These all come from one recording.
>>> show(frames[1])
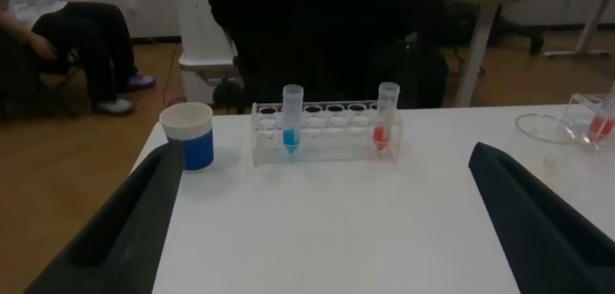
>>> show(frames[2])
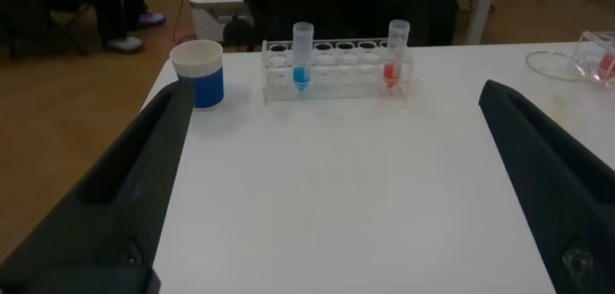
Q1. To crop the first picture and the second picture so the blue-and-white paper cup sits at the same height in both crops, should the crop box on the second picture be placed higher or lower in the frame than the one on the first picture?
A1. higher

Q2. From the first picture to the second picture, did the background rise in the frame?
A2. yes

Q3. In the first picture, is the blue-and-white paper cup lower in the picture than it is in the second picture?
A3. yes

